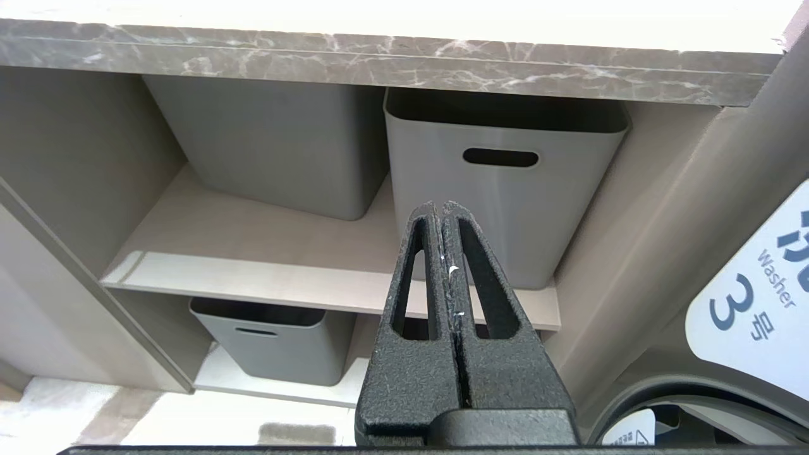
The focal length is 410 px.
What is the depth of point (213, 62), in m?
0.30
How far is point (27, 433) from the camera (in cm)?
92.1
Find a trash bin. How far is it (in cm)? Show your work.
Position in the image: (507, 153)
Edge pixels: (392, 183), (591, 195)
Apparent size = √((591 − 392)² + (195 − 183)²) = 199 px
True size ≈ 23.4 cm
Distance = focal length × true size ÷ apparent size = 410 × 23.4 ÷ 199 = 48.2 cm
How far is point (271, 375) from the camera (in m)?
0.94
